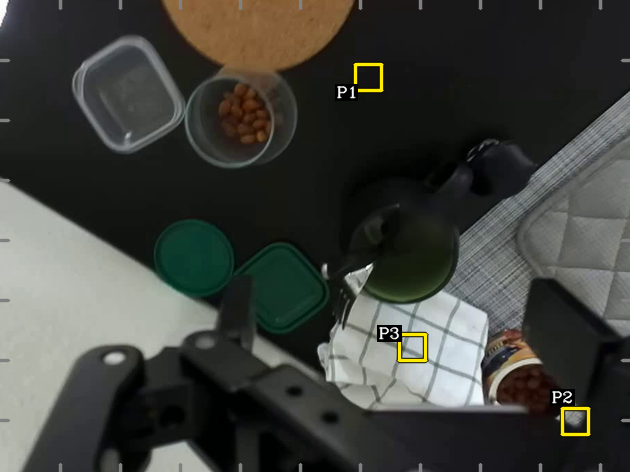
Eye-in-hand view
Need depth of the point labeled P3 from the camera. Looks like 495 millimetres.
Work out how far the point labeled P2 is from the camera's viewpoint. 508 millimetres or so.
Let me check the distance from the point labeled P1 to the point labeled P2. 390 millimetres
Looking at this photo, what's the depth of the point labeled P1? 470 millimetres.
